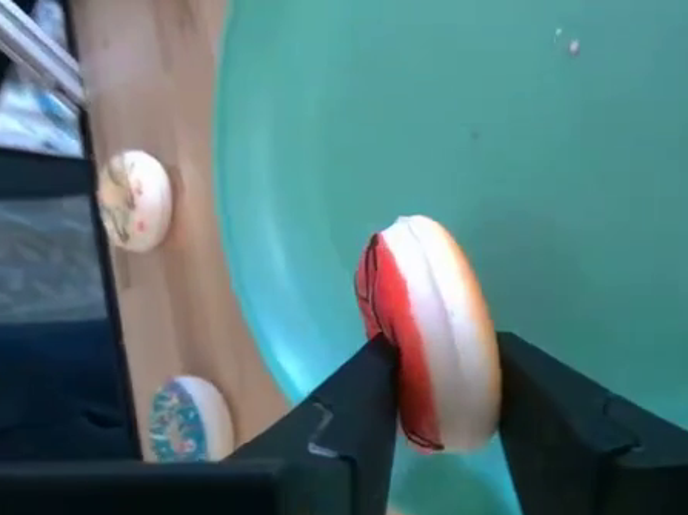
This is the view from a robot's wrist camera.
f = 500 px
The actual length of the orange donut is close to 45 millimeters.
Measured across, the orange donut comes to 17 millimeters.
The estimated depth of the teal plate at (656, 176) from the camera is 103 millimeters.
